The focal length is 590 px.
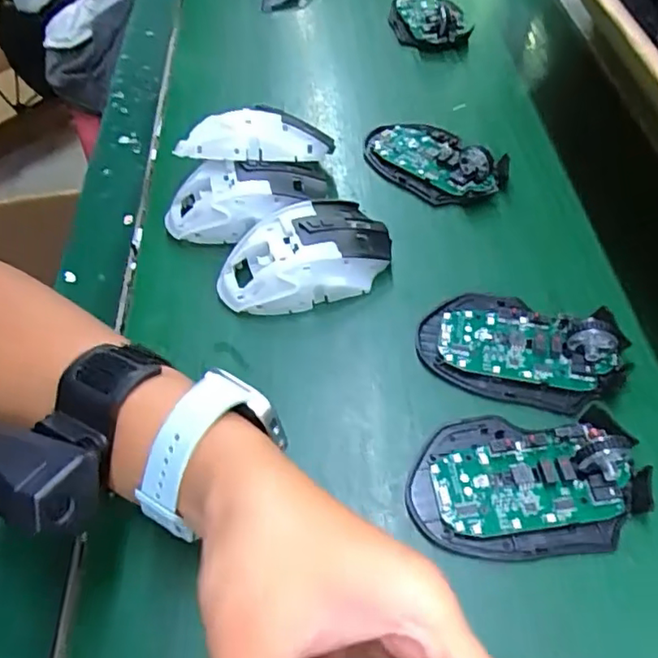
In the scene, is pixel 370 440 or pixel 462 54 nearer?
pixel 370 440

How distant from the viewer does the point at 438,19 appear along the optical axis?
1.875 feet

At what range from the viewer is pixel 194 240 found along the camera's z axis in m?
0.42

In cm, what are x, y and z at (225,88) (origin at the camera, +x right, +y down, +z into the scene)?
(-17.2, -40.0, 98.7)

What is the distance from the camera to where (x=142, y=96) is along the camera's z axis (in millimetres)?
548

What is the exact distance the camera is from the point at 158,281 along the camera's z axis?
414mm

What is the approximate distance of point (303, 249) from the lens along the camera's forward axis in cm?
37.0

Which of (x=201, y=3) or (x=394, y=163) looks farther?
(x=201, y=3)

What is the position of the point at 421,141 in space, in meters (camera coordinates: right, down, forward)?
(0.072, -0.146, 0.464)

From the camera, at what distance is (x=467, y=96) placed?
0.57m

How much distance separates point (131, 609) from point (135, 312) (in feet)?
0.62

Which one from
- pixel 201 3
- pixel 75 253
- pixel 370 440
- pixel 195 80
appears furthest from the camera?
pixel 195 80

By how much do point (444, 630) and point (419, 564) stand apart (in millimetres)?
22

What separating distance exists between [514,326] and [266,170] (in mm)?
198

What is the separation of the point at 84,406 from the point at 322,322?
0.16 m

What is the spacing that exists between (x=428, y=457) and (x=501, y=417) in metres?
0.05

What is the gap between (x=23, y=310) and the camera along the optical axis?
306mm

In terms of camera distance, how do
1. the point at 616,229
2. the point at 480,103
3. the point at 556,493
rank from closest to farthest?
the point at 556,493 → the point at 480,103 → the point at 616,229

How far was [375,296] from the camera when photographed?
15.26 inches

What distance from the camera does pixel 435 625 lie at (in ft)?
0.64

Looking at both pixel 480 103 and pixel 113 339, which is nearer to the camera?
pixel 113 339

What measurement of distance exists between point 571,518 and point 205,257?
11.04 inches

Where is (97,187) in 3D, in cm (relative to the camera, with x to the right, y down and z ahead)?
(-18.3, -11.2, 47.0)
